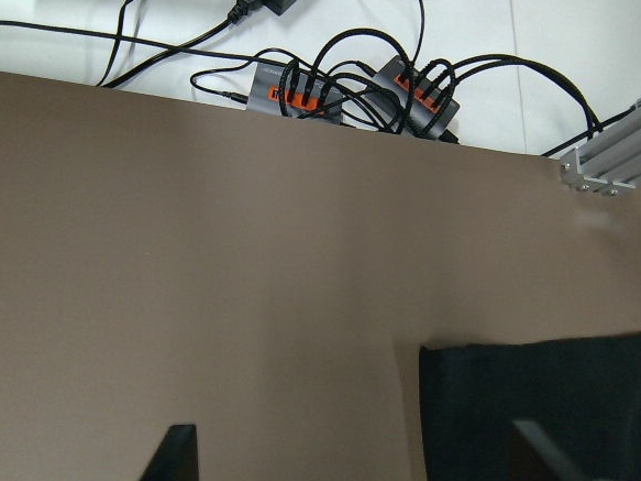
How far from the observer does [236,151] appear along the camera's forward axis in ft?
1.39

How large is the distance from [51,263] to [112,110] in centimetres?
12.9

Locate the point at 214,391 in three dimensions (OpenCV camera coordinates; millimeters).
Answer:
(-75, 107, 360)

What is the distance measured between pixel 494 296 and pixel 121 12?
432 millimetres

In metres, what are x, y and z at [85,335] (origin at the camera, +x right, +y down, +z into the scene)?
(-0.163, 0.066, 0.351)

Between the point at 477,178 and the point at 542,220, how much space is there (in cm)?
7.4

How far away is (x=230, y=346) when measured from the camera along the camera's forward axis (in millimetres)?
374

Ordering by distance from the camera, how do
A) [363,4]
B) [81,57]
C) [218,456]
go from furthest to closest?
1. [363,4]
2. [81,57]
3. [218,456]

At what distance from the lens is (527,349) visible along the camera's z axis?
433 millimetres

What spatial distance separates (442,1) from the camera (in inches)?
25.24

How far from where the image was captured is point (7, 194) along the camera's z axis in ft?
1.20

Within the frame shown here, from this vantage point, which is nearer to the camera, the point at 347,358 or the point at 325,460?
the point at 325,460

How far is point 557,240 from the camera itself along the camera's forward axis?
19.05 inches

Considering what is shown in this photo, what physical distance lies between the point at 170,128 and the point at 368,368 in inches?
9.73

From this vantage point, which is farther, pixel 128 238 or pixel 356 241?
pixel 356 241

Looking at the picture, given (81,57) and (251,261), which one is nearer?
(251,261)

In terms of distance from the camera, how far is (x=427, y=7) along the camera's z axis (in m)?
0.63

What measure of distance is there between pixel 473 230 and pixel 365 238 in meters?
0.10

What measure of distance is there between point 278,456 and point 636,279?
378 mm

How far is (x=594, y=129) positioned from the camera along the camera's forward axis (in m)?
0.54

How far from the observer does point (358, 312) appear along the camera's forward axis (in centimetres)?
40.9

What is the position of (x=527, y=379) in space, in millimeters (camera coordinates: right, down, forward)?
(169, 114, 422)

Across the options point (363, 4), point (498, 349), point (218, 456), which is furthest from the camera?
point (363, 4)
